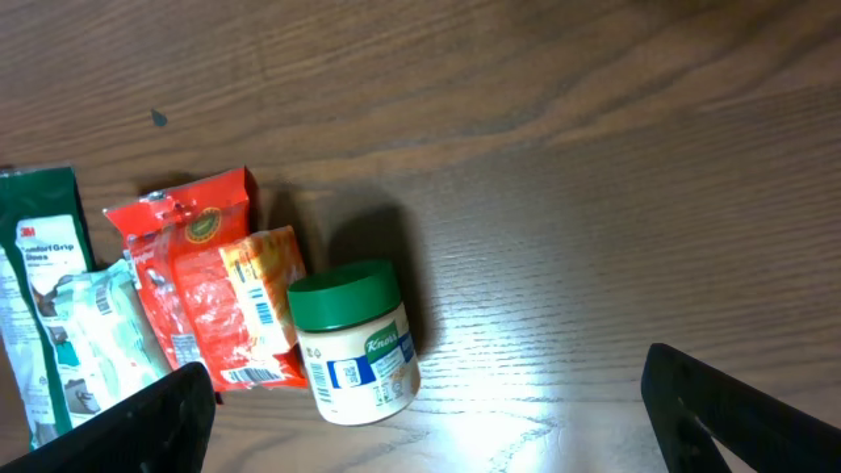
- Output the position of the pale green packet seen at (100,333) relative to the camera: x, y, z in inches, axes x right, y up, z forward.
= -10.1, -3.1, 13.5
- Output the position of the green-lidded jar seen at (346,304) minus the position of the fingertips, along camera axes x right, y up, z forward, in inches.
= -1.5, -0.1, 5.4
